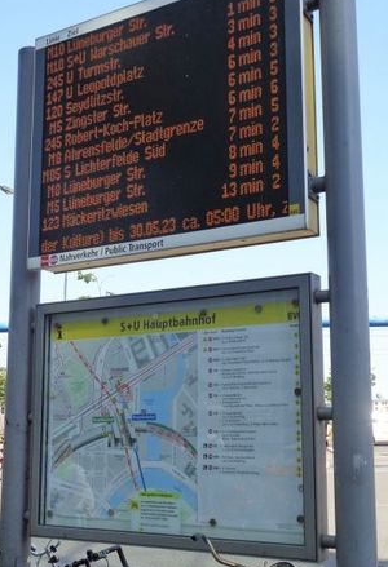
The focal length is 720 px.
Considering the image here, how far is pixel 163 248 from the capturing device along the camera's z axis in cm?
385

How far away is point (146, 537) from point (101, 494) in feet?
1.25

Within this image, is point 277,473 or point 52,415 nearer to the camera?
point 277,473

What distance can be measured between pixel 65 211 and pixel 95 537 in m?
1.89

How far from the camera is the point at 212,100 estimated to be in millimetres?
3846

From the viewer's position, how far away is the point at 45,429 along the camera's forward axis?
413 centimetres

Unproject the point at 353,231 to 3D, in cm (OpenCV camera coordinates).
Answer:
(73, -23, 331)

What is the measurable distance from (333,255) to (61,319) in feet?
5.72

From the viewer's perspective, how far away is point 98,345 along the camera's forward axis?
13.4 feet

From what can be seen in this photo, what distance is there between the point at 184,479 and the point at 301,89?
6.65 feet

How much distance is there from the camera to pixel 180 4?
412 centimetres

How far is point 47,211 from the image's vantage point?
14.3 feet

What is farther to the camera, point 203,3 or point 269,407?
point 203,3

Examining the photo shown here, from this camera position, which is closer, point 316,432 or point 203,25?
point 316,432

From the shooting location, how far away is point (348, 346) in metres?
3.22

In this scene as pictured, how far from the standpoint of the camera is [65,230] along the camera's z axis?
4.26 m

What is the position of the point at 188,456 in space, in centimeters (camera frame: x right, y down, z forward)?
(-3, 89, 362)

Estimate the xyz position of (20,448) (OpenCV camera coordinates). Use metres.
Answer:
(-1.02, 0.97, 4.13)

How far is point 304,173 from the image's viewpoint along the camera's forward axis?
11.4ft

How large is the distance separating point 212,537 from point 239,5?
2.76 meters

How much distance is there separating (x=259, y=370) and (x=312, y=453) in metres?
0.48
